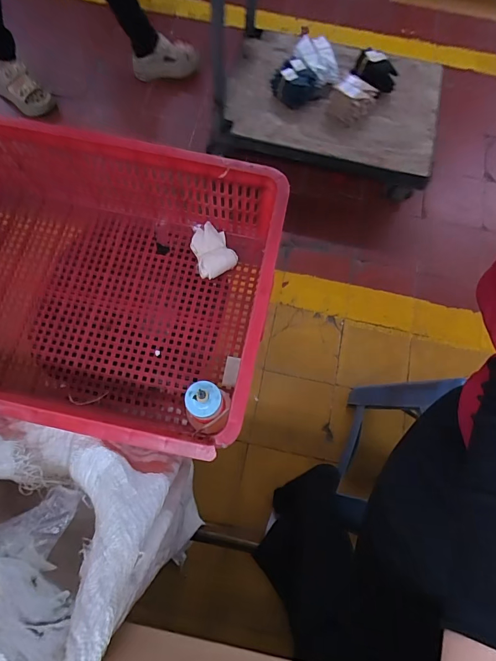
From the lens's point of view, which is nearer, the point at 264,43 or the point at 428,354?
the point at 428,354

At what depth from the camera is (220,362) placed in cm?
65.8

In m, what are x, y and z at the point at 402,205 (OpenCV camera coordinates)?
(0.493, -0.401, 1.194)

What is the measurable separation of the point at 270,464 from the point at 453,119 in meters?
1.365

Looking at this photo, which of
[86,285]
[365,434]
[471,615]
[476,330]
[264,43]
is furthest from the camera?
[264,43]

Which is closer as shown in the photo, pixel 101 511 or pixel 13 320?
pixel 101 511

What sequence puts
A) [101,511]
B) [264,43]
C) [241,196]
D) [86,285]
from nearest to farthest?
[101,511]
[241,196]
[86,285]
[264,43]

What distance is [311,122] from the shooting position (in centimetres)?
111.3

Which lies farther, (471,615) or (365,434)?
(365,434)

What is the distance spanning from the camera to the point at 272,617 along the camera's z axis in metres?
0.853

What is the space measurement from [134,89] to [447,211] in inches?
44.92

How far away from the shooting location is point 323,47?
1124 mm

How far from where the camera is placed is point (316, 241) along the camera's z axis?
1.173m

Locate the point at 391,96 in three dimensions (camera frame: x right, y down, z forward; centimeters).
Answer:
(44.0, -71.6, 114.2)

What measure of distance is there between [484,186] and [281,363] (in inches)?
37.31

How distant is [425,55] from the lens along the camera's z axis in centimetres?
149.4

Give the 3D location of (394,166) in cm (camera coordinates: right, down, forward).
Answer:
(42.1, -47.0, 107.2)

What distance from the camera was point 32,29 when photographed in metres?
1.191

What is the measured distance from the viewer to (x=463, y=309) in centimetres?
109.9

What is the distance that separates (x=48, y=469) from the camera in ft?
1.537

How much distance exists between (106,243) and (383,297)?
783 millimetres

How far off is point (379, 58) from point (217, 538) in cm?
136.6

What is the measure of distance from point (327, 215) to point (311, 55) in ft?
1.513
